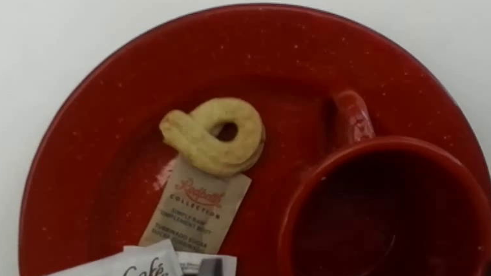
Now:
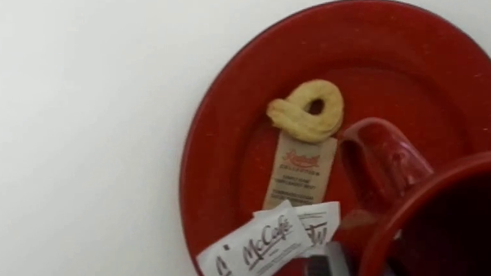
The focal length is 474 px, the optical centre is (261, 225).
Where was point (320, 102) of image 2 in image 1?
[233, 127]
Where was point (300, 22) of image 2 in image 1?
[219, 21]
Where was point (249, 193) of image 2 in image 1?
[123, 221]
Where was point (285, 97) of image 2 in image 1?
[188, 110]
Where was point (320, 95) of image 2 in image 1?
[233, 118]
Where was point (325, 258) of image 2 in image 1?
on the gripper
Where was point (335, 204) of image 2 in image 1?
[232, 260]
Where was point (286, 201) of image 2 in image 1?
[167, 241]
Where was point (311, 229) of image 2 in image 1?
out of view
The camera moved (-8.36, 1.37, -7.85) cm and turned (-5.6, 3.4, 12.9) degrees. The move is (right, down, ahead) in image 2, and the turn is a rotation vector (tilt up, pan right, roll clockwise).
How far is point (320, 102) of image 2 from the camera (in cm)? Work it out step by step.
In image 1: (233, 127)
Lens distortion: small
Corrected for the turn = (233, 127) rotated by (5.6, -3.4, -12.9) degrees = (177, 89)
Shift in x = 177 - 320 = -143 px
Pixels from centre = 177 - 261 = -84 px
Depth = (focal length × move right - pixels from centre × move ahead) / shift = (474 × (-8.36) - (-84) × (-7.85)) / (-143) = (-3962.64 - 659.4) / (-143) = -4622.04 / (-143) = 32.3 cm
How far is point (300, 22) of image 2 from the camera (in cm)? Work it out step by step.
In image 1: (219, 21)
Lens distortion: small
Corrected for the turn = (219, 21) rotated by (5.6, -3.4, -12.9) degrees = (135, -20)
Shift in x = 135 - 300 = -165 px
Pixels from centre = 135 - 261 = -126 px
Depth = (focal length × move right - pixels from centre × move ahead) / shift = (474 × (-8.36) - (-126) × (-7.85)) / (-165) = (-3962.64 - 989.1) / (-165) = -4951.74 / (-165) = 30.0 cm
